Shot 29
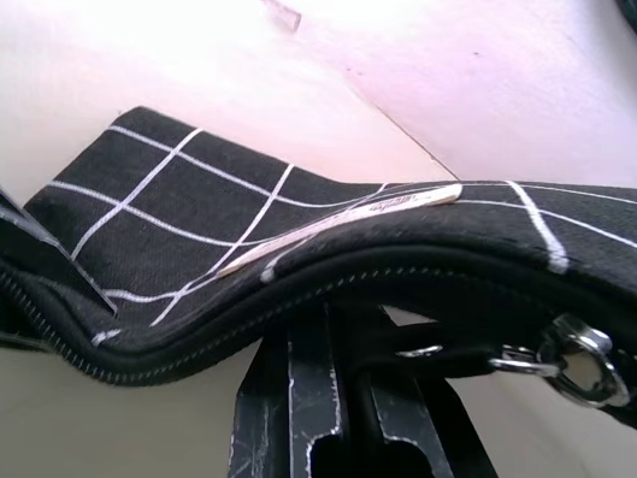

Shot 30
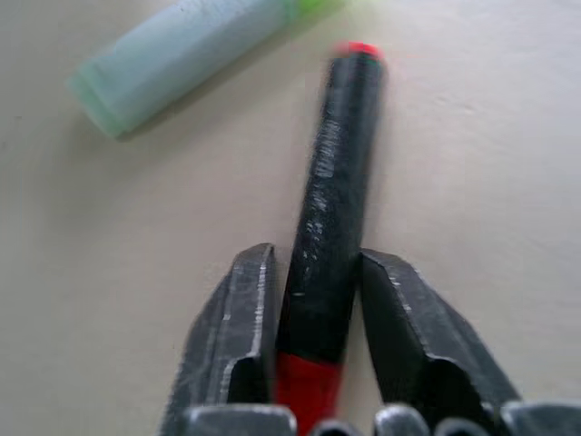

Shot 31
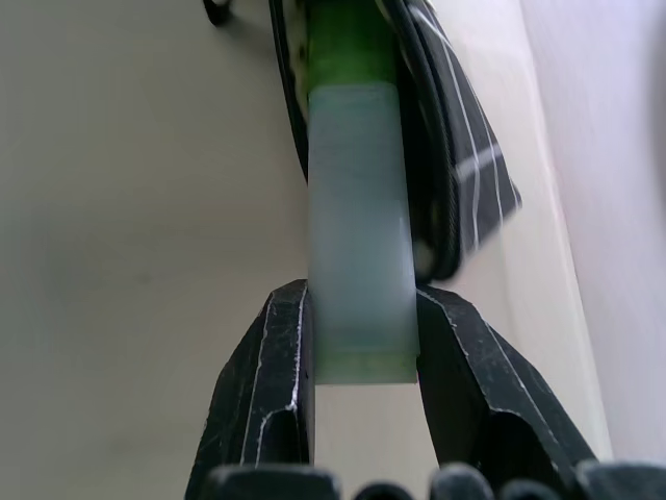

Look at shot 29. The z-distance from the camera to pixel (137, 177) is 14 cm.
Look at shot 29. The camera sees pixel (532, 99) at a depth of 23 cm.
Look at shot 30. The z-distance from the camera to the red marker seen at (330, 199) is 9 cm.
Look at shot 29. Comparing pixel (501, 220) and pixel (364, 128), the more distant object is pixel (364, 128).
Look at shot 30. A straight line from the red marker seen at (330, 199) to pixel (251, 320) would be 4 cm long.
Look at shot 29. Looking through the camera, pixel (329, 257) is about 7 cm away.
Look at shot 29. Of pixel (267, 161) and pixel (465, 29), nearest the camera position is pixel (267, 161).
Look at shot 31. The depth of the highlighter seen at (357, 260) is 9 cm.
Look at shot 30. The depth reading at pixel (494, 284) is 10 cm.
